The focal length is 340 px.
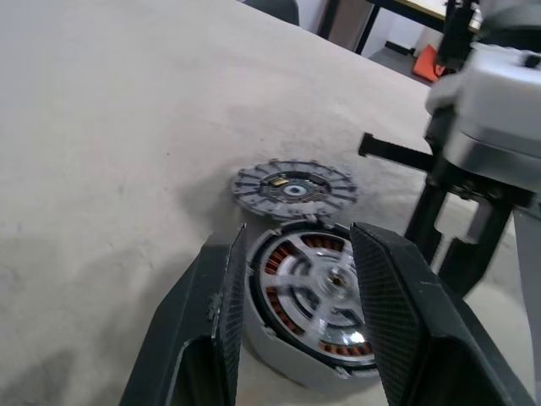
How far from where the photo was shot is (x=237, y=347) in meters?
0.080

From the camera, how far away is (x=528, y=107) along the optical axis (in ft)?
0.318

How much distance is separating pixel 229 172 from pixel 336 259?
122mm

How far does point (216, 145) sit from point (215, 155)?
0.050ft

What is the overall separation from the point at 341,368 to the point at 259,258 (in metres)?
0.069

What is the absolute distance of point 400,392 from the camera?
69mm

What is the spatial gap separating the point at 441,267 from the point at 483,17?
140 mm

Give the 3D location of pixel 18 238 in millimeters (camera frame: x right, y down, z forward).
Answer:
(-140, 17, 181)

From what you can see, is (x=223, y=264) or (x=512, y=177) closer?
(x=223, y=264)

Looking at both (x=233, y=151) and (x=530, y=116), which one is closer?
(x=530, y=116)

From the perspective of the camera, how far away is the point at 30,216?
0.633 ft

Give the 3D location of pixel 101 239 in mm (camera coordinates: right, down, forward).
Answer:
(-101, 19, 195)

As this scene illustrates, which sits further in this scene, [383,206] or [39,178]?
[383,206]

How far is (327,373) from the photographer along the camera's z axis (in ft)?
0.481

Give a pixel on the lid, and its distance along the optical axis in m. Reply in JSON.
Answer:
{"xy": [292, 186], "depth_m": 0.253}

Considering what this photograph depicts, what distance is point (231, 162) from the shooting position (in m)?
0.281

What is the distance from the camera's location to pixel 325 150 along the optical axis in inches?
13.35

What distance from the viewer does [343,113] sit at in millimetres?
422
